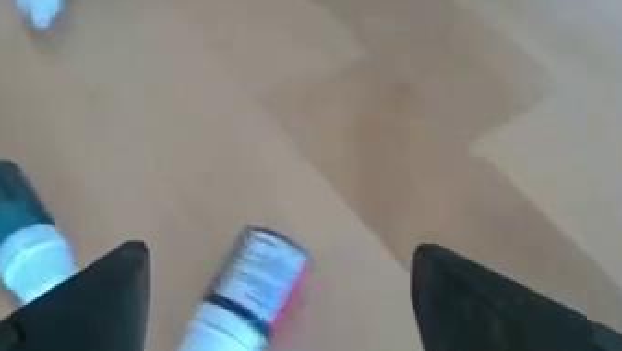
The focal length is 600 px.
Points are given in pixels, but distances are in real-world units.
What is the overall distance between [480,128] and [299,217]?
0.070 meters

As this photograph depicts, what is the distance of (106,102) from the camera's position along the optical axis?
184 mm

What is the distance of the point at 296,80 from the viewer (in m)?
0.202

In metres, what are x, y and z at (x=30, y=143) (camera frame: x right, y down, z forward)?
(-0.085, -0.010, 0.171)

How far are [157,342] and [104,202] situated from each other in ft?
0.145

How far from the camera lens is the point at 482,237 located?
0.585 feet

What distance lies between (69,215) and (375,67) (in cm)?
11.3

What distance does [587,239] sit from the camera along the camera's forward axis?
184mm

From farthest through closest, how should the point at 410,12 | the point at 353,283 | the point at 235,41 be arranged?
1. the point at 410,12
2. the point at 235,41
3. the point at 353,283

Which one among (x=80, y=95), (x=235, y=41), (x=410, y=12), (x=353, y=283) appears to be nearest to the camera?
(x=353, y=283)

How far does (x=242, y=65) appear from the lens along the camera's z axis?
203mm

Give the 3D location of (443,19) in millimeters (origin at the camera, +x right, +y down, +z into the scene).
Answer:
(48, -58, 231)

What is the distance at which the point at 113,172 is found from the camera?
0.170 meters

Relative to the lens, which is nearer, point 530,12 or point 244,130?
point 244,130

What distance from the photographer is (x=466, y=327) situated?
0.293 feet

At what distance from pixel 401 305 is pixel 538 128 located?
8.3 cm

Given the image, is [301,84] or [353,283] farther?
[301,84]

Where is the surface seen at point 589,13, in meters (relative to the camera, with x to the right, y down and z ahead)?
(0.105, -0.062, 0.245)

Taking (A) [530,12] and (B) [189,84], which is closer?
(B) [189,84]

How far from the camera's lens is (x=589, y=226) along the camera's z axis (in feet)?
0.612

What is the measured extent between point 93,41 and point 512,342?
0.170 m

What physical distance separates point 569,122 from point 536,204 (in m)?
0.038

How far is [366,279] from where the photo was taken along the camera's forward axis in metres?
0.164
